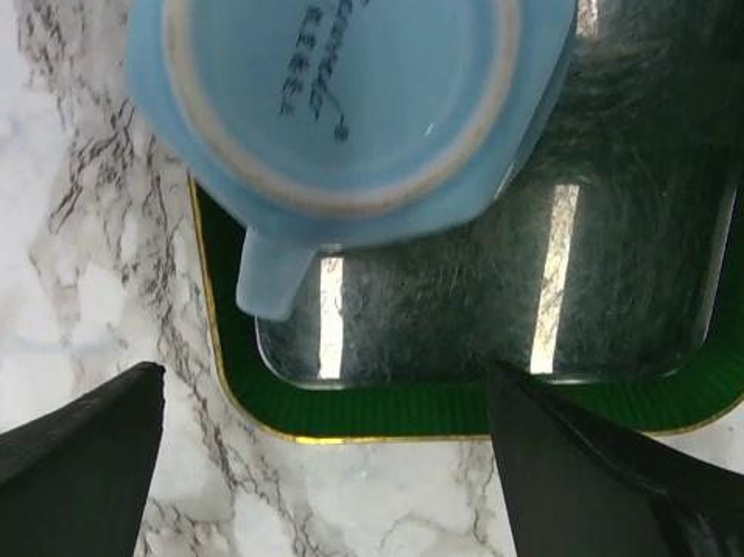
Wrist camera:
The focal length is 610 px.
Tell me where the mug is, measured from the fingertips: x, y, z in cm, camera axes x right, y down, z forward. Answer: (0.7, -4.9, -6.6)
